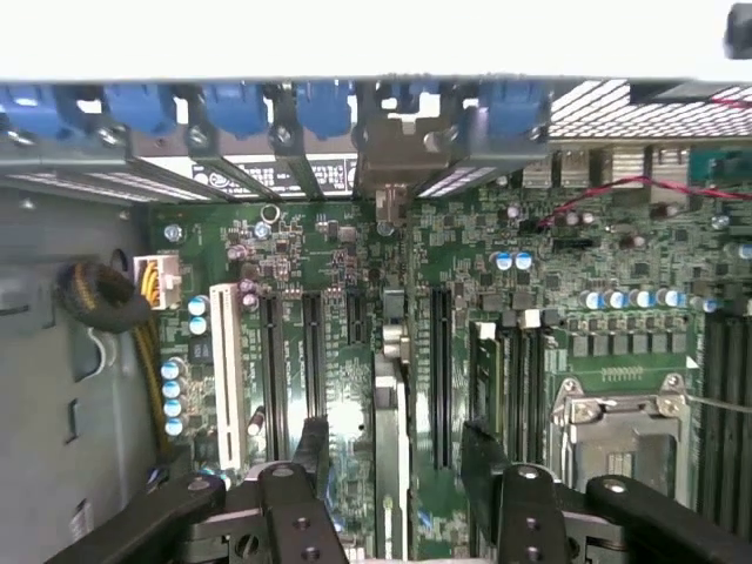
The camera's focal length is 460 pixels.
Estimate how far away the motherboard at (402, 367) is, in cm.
23.0
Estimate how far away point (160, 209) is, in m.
0.22
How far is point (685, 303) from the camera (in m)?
0.23
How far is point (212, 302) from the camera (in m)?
0.21
